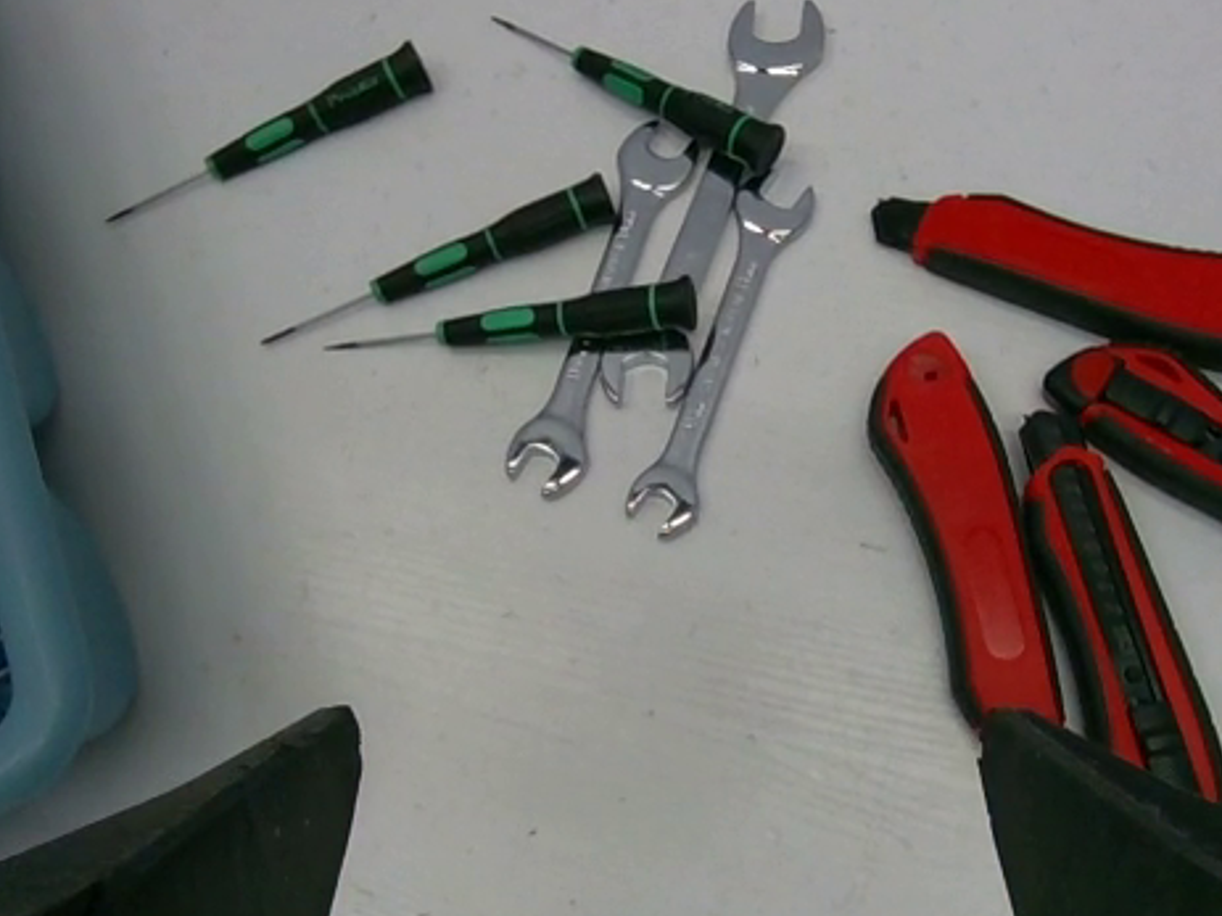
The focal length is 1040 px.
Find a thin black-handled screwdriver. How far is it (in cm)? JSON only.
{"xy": [391, 80], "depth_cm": 41.5}
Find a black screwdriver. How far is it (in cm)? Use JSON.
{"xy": [650, 307], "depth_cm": 36.5}
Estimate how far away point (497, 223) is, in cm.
39.3
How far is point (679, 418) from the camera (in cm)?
37.3
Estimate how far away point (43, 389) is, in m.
0.392
